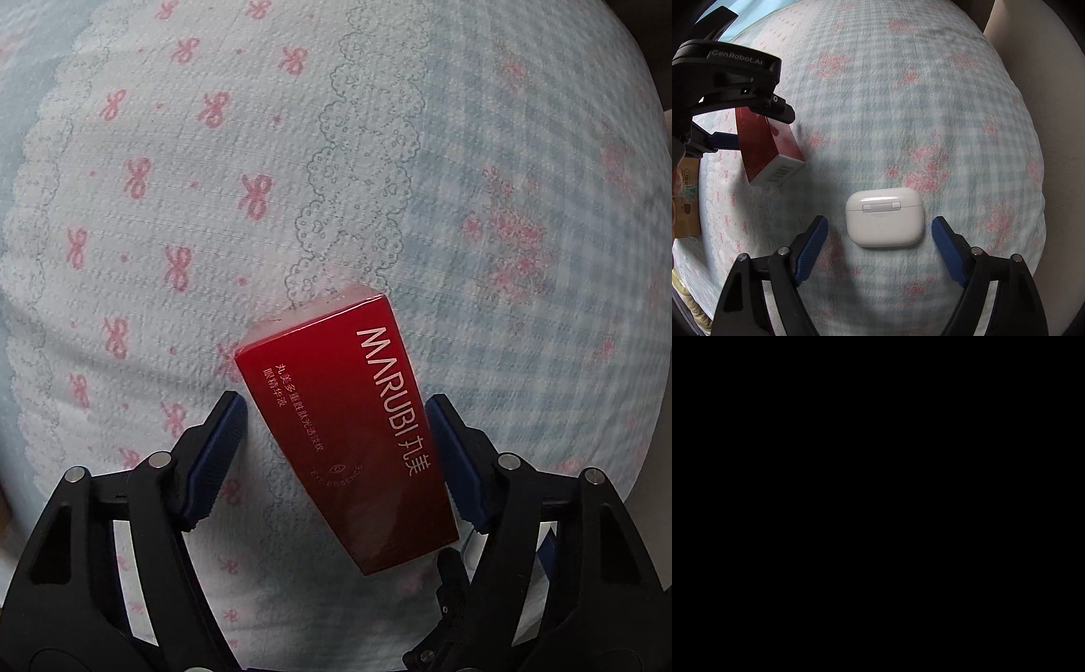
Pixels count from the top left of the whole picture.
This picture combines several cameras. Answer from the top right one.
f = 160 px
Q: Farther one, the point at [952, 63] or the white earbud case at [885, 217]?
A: Of the point at [952, 63] and the white earbud case at [885, 217], the one with the larger depth is the point at [952, 63].
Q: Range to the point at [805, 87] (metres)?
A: In this image, the depth of the point at [805, 87] is roughly 0.143 m.
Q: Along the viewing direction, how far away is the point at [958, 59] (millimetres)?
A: The z-distance from the camera to the point at [958, 59] is 139 mm.
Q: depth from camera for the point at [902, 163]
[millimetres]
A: Seen from the camera, the point at [902, 163] lies at a depth of 127 mm.
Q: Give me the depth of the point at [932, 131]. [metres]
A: Measured from the camera, the point at [932, 131] is 0.128 m away.
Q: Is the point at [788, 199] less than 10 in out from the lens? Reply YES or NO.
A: YES
